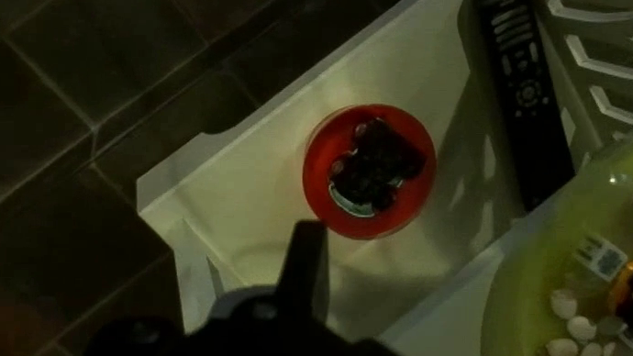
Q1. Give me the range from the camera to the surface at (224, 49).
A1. 68.3 centimetres

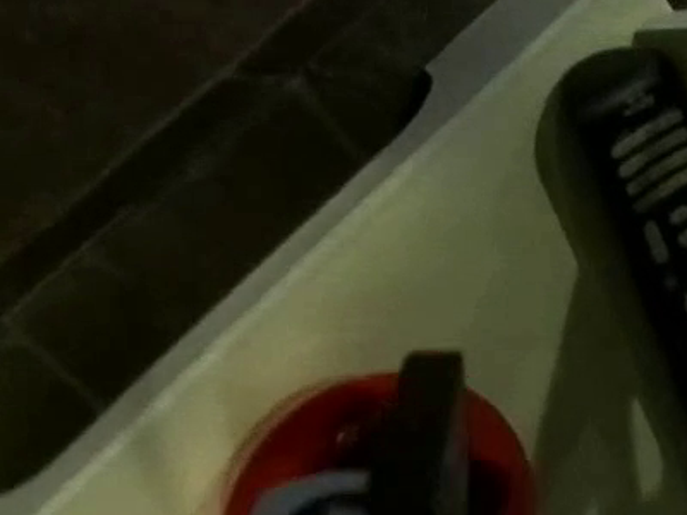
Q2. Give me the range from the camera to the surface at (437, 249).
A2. 48.0 centimetres

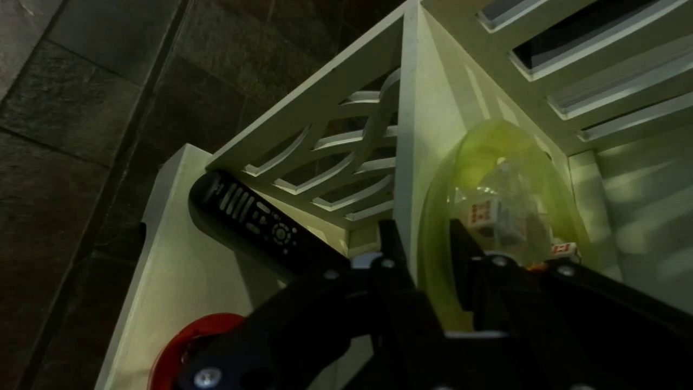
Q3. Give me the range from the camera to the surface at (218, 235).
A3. 42.6 centimetres

